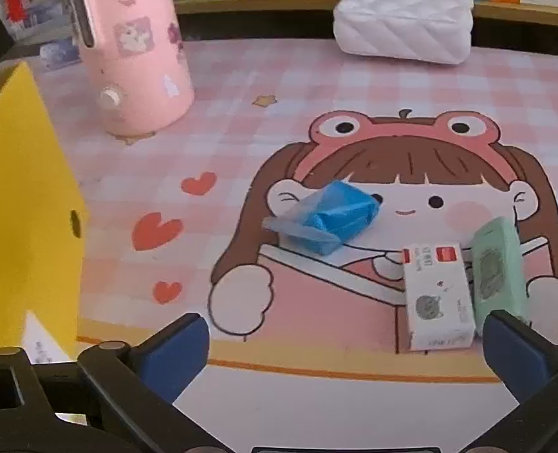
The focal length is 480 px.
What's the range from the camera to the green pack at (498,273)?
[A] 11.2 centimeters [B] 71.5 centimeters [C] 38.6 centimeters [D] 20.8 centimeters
D
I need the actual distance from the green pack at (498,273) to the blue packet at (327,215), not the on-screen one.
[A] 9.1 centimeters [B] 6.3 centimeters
A
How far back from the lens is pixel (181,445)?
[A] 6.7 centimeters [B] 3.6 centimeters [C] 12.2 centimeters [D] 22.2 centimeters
A
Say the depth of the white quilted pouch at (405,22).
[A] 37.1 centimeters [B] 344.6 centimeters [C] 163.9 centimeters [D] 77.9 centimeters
A
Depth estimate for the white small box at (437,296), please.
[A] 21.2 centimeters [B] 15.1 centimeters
A
